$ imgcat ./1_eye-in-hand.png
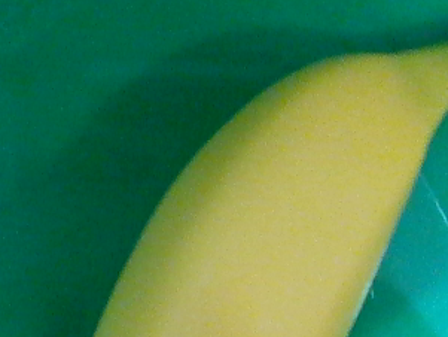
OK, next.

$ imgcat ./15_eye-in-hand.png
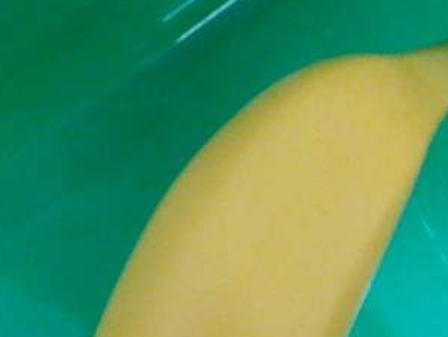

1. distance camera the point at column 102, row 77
Its depth is about 24.7 cm.
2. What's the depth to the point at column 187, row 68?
Roughly 25.0 cm.
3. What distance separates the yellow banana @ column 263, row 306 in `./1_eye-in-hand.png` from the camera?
It's 10.8 cm away.
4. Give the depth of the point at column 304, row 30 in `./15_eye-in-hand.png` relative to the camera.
Estimated at 25.4 cm.
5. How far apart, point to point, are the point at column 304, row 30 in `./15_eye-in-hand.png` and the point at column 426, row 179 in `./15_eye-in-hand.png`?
~5.4 cm
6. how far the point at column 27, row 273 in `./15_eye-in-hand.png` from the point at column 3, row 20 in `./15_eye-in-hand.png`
It's about 6.9 cm.
